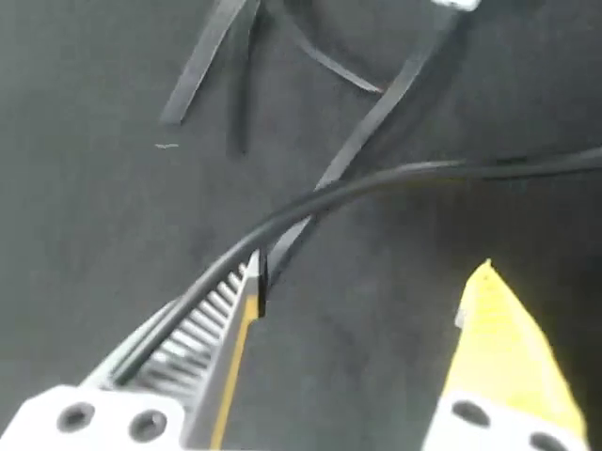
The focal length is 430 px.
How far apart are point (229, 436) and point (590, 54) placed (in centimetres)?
19.9

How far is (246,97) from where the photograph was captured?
0.192 metres

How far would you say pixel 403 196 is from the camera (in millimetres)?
160

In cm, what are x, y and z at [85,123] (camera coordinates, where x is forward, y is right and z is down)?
(23.7, -11.4, -5.4)

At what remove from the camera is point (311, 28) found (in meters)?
0.181

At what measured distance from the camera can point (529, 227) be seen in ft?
0.465

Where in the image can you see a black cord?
(376, 183)

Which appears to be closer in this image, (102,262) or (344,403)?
(344,403)

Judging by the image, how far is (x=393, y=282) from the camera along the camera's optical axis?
16.0 cm

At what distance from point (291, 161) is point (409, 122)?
5.0cm

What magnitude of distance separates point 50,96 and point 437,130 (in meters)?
0.220

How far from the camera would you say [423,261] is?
156mm

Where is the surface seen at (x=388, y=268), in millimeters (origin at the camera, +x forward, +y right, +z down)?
(161, 37, 18)

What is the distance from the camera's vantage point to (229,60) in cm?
19.8

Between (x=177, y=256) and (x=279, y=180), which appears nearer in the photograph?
(x=279, y=180)

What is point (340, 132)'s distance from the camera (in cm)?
17.2

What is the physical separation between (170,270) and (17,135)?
14.5 cm

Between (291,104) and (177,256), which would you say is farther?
(177,256)
